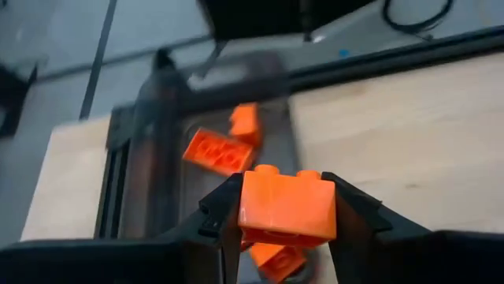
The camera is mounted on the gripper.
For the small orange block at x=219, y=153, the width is 3.6 centimeters.
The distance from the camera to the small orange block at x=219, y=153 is 26.3 centimeters.
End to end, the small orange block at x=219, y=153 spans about 6.7 centimeters.
